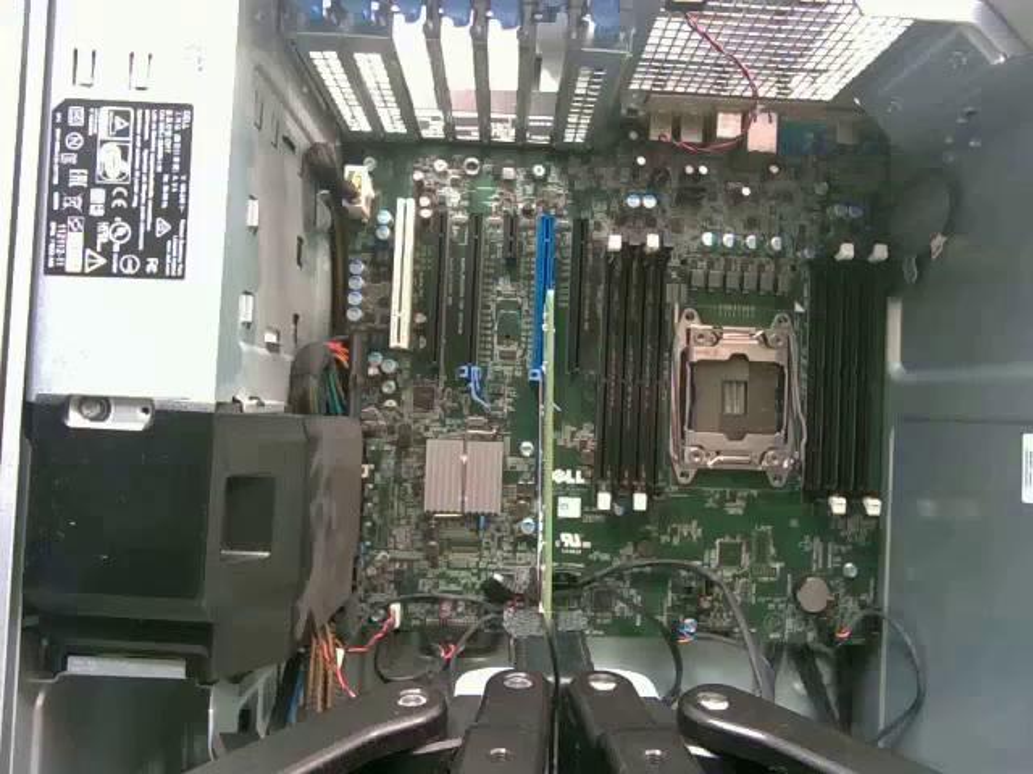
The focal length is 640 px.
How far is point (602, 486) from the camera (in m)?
0.37
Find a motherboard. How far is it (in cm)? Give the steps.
Location: (615, 347)
Endpoints: (354, 368), (878, 384)
Span in the image = √((878 − 354)² + (384 − 368)²) = 524 px
Actual span ≈ 31.1 cm
Distance from the camera = focal length × actual span ÷ span in the image = 640 × 31.1 ÷ 524 = 38.0 cm
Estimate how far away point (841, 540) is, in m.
0.38
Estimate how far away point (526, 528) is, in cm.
37.2
